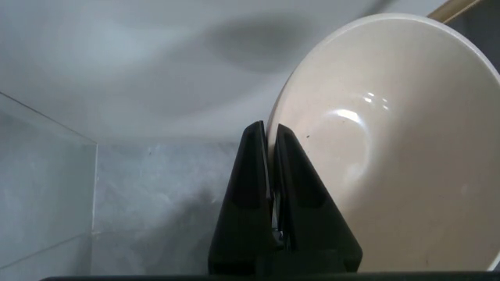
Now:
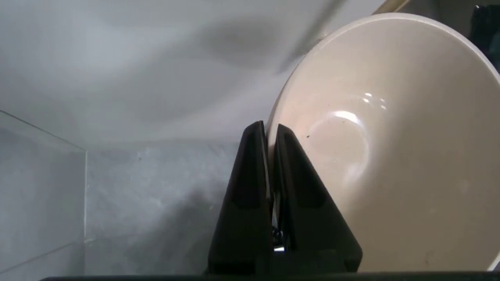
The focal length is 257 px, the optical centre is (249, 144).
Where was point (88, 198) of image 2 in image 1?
[97, 191]
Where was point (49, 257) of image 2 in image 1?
[58, 248]
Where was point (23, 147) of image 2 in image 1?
[36, 138]
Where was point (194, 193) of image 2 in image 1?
[202, 190]
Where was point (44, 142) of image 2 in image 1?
[56, 134]
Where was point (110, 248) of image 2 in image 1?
[117, 242]
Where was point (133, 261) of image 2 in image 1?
[139, 256]
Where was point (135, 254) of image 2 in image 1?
[141, 248]
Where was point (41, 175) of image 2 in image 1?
[52, 167]
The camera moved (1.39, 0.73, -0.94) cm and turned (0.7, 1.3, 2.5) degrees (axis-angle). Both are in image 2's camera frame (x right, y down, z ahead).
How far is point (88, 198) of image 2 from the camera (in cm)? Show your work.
Match in image 1: (97, 191)
Lens distortion: small
Without the rotation = (97, 191) rotated by (-0.7, -1.3, -2.5) degrees = (91, 202)
Parallax in y = 202 − 198 = 4 px, too small to triangulate
Depth by eye ≈ 66.9 cm
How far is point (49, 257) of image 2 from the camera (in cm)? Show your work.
Match in image 1: (58, 248)
Lens distortion: small
Without the rotation = (58, 248) rotated by (-0.7, -1.3, -2.5) degrees = (53, 262)
Parallax in y = 262 − 257 = 5 px, too small to triangulate
Depth by eye ≈ 50.9 cm
